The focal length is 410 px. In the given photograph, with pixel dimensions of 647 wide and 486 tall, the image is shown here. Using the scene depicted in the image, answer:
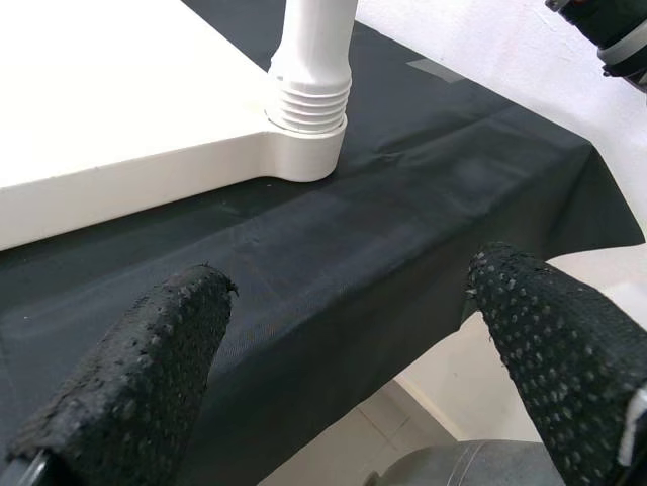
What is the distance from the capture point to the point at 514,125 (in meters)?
0.45

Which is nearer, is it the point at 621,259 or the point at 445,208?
the point at 445,208

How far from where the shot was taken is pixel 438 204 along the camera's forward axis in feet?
1.06

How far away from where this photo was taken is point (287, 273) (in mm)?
248

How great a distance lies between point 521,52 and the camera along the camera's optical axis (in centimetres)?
46.9

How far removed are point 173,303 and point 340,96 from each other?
230 mm

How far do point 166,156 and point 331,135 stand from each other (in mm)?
110

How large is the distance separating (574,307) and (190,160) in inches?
9.65

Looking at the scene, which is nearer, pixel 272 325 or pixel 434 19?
pixel 272 325

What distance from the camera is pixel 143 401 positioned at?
0.200 feet

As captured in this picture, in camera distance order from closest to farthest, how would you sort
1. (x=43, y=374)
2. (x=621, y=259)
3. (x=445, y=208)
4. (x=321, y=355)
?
(x=43, y=374), (x=321, y=355), (x=445, y=208), (x=621, y=259)

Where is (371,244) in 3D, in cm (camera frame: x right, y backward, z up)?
(2.8, -27.8, -0.3)

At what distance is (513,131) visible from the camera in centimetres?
43.8

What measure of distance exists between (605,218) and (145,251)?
1.550ft

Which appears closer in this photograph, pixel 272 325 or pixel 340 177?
pixel 272 325

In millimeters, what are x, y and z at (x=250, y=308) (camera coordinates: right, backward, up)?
(-44, -226, -37)

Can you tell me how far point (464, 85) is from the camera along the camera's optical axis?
0.52 m

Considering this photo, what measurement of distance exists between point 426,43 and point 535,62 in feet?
0.51

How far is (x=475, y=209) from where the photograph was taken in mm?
327

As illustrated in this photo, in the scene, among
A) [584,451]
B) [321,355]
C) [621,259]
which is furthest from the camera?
[621,259]

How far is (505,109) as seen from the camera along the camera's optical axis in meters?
0.47

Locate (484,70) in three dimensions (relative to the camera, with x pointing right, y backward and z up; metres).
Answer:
(0.194, -0.514, 0.213)

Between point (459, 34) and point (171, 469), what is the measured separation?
570 mm
